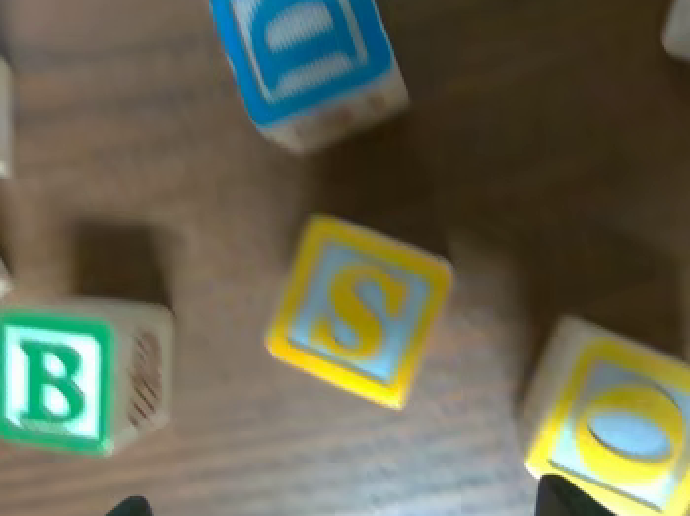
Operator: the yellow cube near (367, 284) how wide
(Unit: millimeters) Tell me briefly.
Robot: The real-world width of the yellow cube near (367, 284) is close to 29 millimetres.
